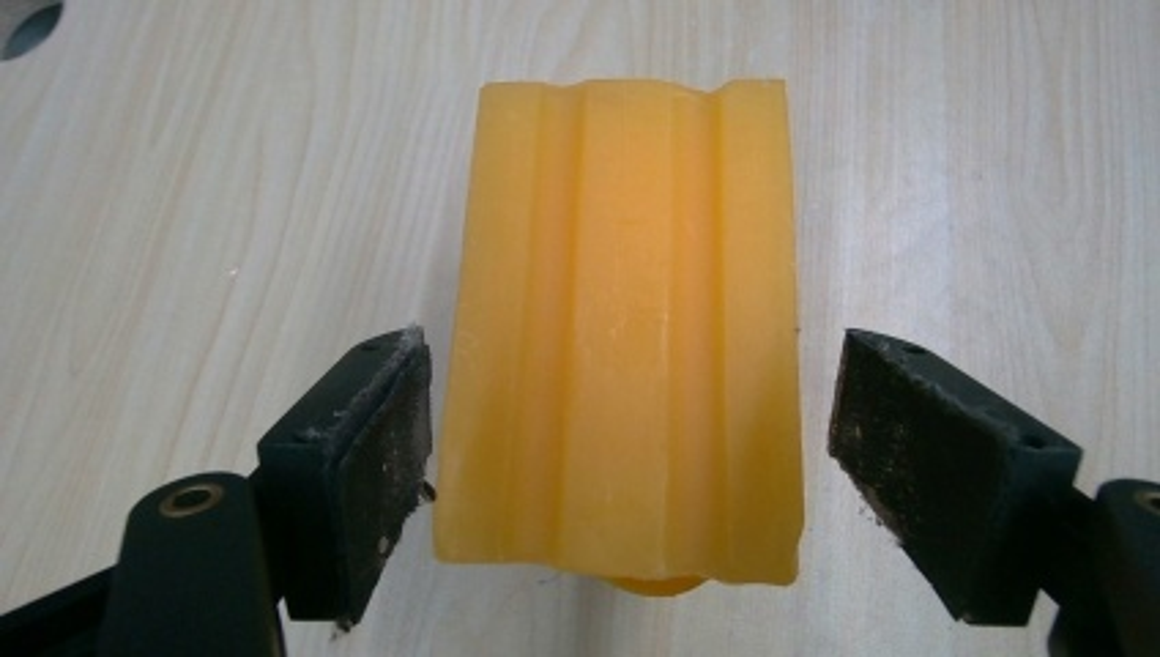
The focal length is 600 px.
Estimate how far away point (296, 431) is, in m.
0.07
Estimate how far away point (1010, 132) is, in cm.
21.6
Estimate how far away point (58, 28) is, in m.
0.28
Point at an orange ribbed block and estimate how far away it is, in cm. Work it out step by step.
Pixel: (622, 329)
Endpoints: (455, 338), (797, 338)
Span in the image = 797 − 455 = 342 px
Actual span ≈ 6.9 cm
Depth = focal length × actual span ÷ span in the image = 600 × 6.9 ÷ 342 = 12.1 cm
